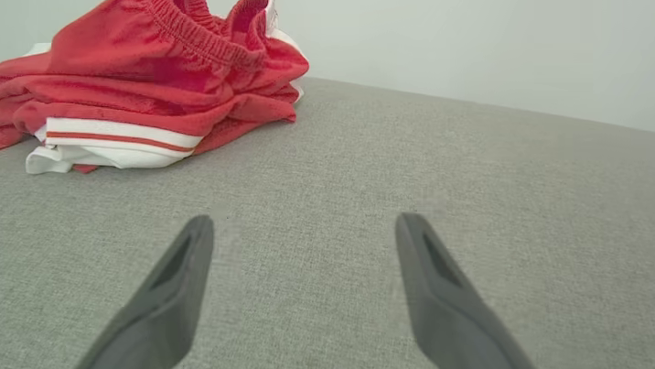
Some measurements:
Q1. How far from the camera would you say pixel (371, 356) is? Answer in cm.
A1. 20.5 cm

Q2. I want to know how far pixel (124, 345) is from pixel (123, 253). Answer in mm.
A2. 194 mm

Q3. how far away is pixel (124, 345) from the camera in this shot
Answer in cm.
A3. 6.9 cm

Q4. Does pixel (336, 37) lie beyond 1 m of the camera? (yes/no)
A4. No

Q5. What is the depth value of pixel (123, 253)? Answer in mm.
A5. 243 mm

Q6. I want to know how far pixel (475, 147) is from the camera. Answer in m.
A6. 0.373 m

